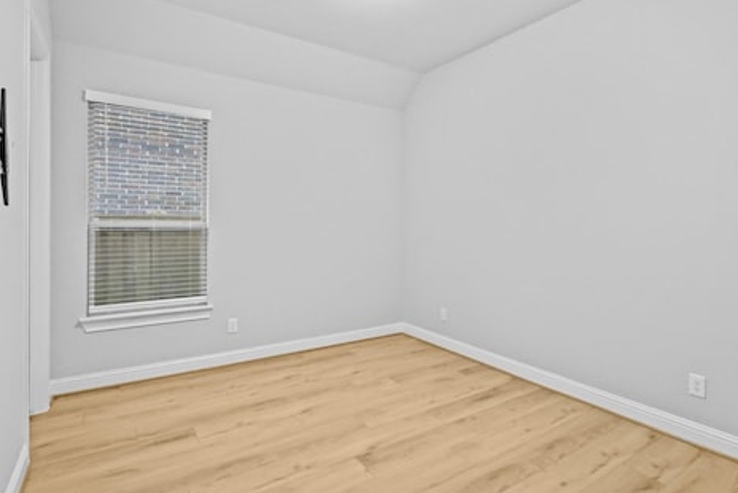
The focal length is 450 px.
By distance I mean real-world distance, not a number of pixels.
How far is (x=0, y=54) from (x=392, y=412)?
268cm

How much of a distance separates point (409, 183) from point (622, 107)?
2.36 metres

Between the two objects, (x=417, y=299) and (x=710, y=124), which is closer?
(x=710, y=124)

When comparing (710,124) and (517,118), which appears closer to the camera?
(710,124)

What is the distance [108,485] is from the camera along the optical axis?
2248 millimetres

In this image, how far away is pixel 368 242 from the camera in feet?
15.4

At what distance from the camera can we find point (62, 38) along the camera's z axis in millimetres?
3214

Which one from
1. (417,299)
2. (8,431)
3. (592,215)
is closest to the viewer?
(8,431)

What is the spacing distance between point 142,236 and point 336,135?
1.92 m

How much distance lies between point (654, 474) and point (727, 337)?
833mm

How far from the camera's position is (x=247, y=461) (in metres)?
2.43

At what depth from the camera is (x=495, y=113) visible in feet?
12.1

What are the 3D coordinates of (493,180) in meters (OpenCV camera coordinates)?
(1.08, -0.57, 3.75)

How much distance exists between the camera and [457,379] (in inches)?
140

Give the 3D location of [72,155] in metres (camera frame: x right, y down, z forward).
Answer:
(-2.07, -0.66, 3.32)

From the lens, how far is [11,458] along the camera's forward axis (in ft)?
6.92

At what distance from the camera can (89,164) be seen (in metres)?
3.39

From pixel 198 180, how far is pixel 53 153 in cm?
95

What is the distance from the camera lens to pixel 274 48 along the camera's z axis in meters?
3.72

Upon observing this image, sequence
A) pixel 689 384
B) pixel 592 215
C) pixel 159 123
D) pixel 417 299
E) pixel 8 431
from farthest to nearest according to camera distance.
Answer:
pixel 417 299
pixel 159 123
pixel 592 215
pixel 689 384
pixel 8 431

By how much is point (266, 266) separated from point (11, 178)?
2.22 meters

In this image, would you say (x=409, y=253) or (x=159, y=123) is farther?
(x=409, y=253)

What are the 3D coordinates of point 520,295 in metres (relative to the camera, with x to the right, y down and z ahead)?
(1.22, 0.38, 3.54)
